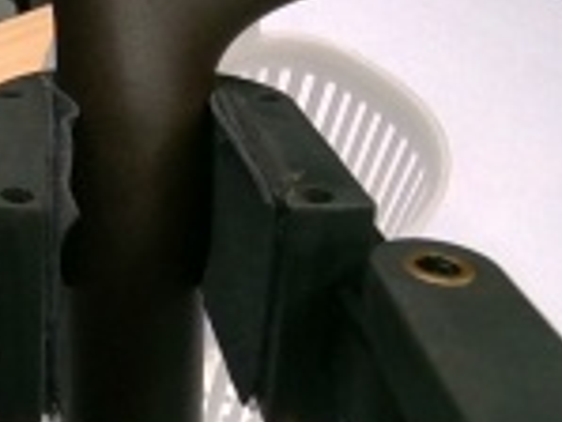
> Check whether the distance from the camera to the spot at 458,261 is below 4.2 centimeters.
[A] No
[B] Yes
[A] No
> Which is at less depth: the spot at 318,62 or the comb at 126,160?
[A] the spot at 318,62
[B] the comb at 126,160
[B] the comb at 126,160
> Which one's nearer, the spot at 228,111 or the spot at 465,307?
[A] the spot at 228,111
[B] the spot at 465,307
[B] the spot at 465,307
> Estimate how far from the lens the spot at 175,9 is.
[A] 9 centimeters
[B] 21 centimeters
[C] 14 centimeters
[A] 9 centimeters
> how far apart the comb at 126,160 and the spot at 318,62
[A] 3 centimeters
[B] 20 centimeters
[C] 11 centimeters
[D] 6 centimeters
[B] 20 centimeters
